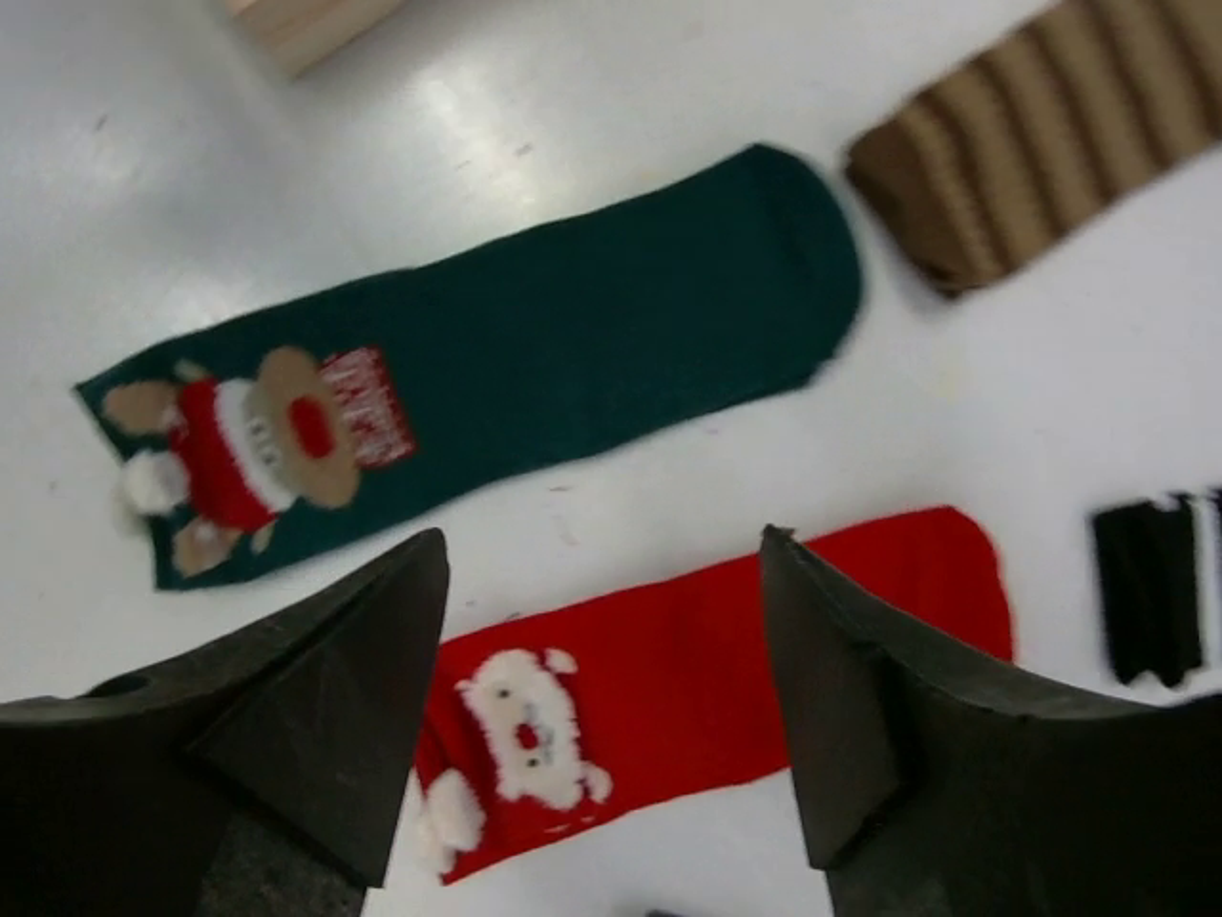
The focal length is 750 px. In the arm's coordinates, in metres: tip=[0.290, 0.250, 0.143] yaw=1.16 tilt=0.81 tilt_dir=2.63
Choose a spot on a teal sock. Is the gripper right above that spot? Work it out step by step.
Teal sock: pixel (287, 430)
Where the gripper would land: (577, 480)
Error right in the image ≈ -0.101 m
Error up in the image ≈ 0.018 m
Image right, in the arm's axes = (cos(yaw), sin(yaw)) = (cos(1.16), sin(1.16)) = (0.399, 0.917)
Image up, in the arm's axes = (-sin(yaw), cos(yaw)) = (-0.917, 0.399)
Move = error right × image right + error up × image up = -0.101 × (0.399, 0.917) + 0.018 × (-0.917, 0.399) = (-0.057, -0.085) m
Goal = tip + move = (0.290, 0.250) + (-0.057, -0.085) = (0.233, 0.165) m
Distance to move = √((-0.057)² + (-0.085)²) = 0.102 m
Lined up (within 0.02 m)? 0.102 ≥ 0.02, so no
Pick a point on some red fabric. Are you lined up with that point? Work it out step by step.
Red fabric: pixel (669, 686)
Where the gripper would land: (577, 480)
Error right in the image ≈ 0.034 m
Error up in the image ≈ -0.078 m
Image right, in the arm's axes = (cos(yaw), sin(yaw)) = (cos(1.16), sin(1.16)) = (0.399, 0.917)
Image up, in the arm's axes = (-sin(yaw), cos(yaw)) = (-0.917, 0.399)
Move = error right × image right + error up × image up = 0.034 × (0.399, 0.917) + (-0.078) × (-0.917, 0.399) = (0.085, 0.000) m
Goal = tip + move = (0.290, 0.250) + (0.085, 0.000) = (0.375, 0.250) m
Distance to move = √(0.085² + 0.000²) = 0.085 m
Lined up (within 0.02 m)? 0.085 ≥ 0.02, so no
